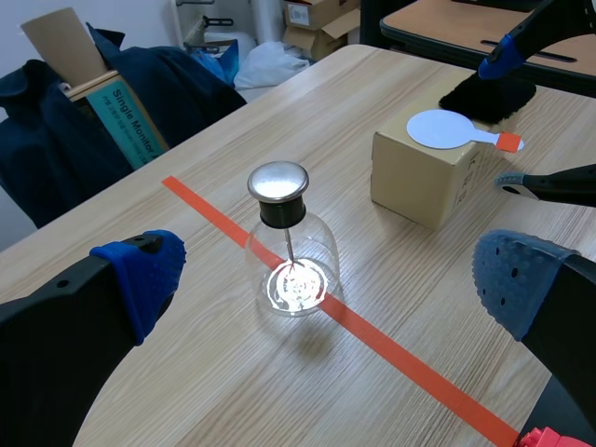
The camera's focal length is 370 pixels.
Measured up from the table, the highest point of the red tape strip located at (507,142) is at 10.8 centimeters.
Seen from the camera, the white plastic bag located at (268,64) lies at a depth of 217.5 centimeters.
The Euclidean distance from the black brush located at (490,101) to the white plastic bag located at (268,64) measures 201.0 centimeters.
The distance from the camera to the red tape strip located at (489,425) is 29.5 centimeters.
